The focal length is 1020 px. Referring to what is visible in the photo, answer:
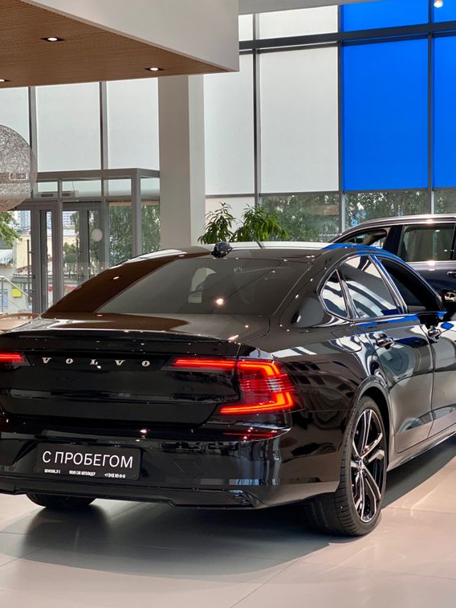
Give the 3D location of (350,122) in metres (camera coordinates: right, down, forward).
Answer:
(1.98, -2.93, 16.42)

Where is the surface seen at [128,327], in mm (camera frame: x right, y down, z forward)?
(-404, 94, 4135)

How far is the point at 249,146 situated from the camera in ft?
55.9

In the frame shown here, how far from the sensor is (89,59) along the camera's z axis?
835 centimetres

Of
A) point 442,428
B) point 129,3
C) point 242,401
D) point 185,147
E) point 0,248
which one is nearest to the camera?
point 242,401

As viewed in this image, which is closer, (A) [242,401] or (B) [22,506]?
(A) [242,401]

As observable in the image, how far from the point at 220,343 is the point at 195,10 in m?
4.84

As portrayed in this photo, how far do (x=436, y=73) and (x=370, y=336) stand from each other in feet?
39.9

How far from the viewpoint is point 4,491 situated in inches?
165

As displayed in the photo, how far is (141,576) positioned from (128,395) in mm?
696

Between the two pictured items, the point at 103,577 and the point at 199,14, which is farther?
the point at 199,14

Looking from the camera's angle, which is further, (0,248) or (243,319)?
(0,248)

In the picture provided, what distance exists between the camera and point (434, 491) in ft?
17.3

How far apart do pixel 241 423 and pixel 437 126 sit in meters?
12.9

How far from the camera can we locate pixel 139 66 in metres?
8.66

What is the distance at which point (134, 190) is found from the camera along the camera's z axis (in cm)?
1615

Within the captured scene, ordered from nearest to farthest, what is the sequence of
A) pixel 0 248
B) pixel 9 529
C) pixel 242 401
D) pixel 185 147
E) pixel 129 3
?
1. pixel 242 401
2. pixel 9 529
3. pixel 129 3
4. pixel 185 147
5. pixel 0 248

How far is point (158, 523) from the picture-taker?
4.73 meters

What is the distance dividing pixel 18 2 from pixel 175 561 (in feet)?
12.5

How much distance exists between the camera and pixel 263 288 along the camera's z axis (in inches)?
178

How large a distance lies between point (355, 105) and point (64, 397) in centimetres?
1307

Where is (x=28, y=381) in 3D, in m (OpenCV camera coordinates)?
(-0.81, 0.32, 4.18)

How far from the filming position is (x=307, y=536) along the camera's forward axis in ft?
14.8
